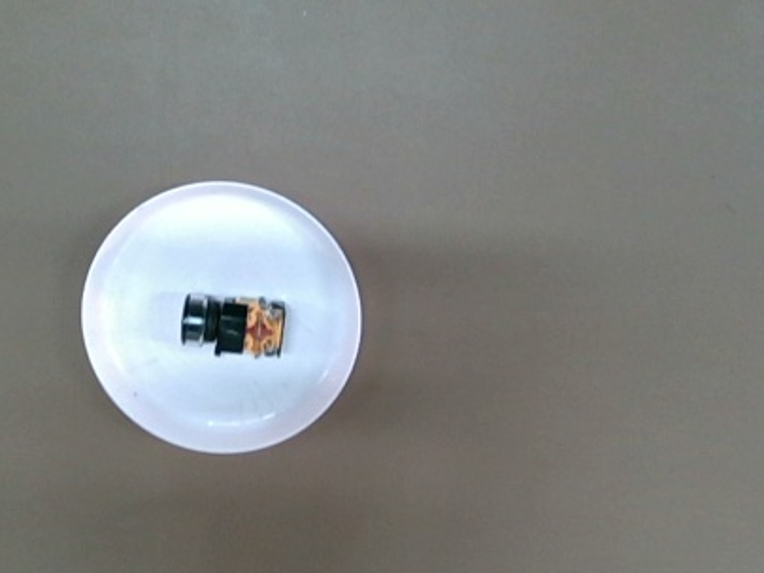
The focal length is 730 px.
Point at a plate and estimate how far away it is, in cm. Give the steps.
Location: (219, 240)
Edge pixels: (123, 219), (319, 415)
Size in pixels = √((319 - 123)² + (415 - 219)²) = 277 px
Real size ≈ 18.4 cm
Distance from the camera = focal length · real size / size in pixels = 730 · 18.4 / 277 = 48.5 cm
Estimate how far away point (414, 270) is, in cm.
49.3
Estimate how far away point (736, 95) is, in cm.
46.4
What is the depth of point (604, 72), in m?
0.460
